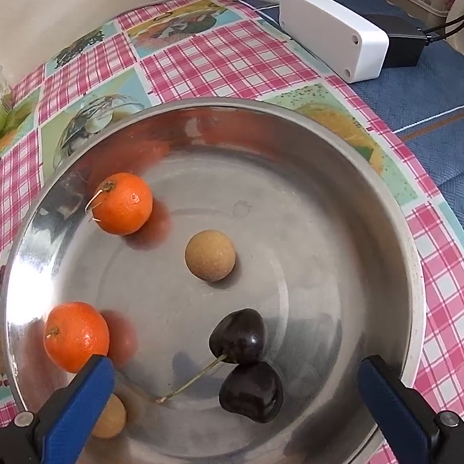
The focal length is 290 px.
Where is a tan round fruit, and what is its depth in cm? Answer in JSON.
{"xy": [211, 254], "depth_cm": 13.9}
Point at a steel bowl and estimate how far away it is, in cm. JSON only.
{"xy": [400, 252], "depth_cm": 11.3}
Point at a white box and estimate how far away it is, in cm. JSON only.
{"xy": [335, 40], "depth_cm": 15.8}
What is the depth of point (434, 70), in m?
0.171
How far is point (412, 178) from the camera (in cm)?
15.1
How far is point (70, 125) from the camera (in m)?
0.216
